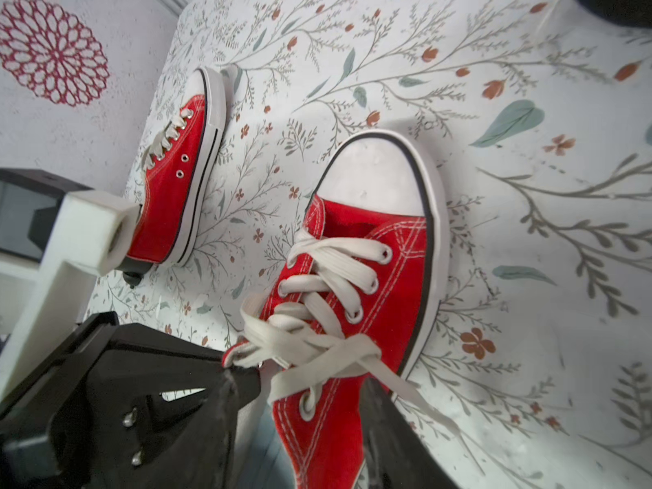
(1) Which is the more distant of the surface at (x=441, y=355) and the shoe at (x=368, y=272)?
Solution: It's the surface at (x=441, y=355).
